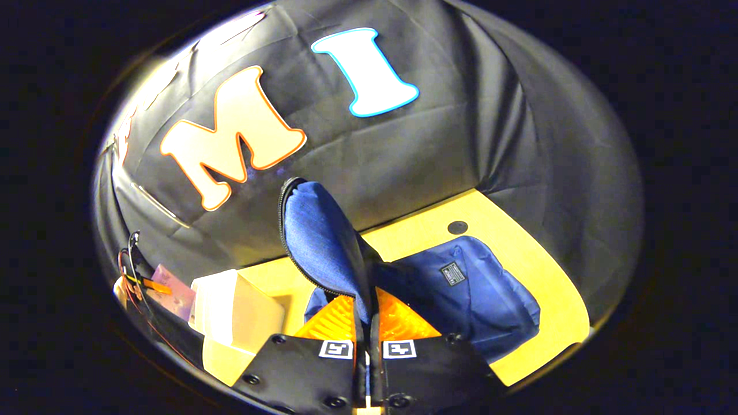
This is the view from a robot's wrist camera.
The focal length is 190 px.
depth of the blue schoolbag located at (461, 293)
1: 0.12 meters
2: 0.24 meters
2
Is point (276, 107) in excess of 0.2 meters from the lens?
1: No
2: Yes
2
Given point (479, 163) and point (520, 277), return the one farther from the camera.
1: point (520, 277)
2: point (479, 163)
2
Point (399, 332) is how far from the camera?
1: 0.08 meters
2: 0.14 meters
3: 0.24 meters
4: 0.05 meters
1
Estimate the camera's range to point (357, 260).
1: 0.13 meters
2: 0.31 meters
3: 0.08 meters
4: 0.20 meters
1
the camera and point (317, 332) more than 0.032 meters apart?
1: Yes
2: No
1
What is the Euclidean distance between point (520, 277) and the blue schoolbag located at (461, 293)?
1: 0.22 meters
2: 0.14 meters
2
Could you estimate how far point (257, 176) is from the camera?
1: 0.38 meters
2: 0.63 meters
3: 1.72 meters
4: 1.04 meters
1
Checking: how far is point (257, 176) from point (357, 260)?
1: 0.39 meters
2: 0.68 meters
1
